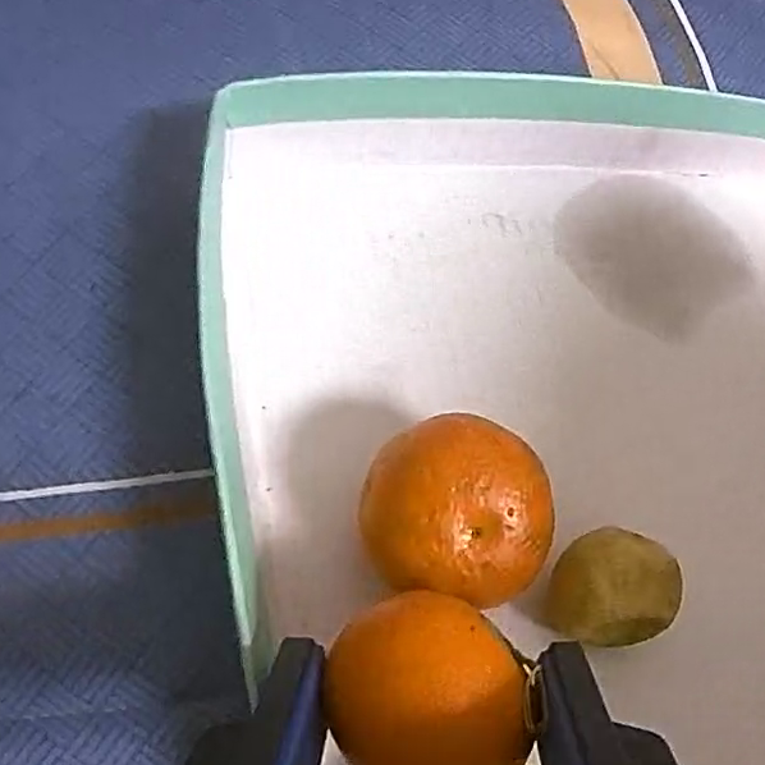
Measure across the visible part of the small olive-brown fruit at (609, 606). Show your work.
Actual size ~ 2.4 cm
Edges: (597, 647), (632, 531)
Size in pixels = sqrt((632 - 597)**2 + (647 - 531)**2) = 121 px
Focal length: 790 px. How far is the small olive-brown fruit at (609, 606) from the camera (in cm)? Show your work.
Depth = focal length * actual size / size in pixels = 790 * 2.4 / 121 = 15.7 cm
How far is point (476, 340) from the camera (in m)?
0.177
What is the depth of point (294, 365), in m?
0.165
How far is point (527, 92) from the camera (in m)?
0.175
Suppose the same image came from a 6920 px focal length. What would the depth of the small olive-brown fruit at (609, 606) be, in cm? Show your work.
Depth = focal length * actual size / size in pixels = 6920 * 2.4 / 121 = 137.3 cm
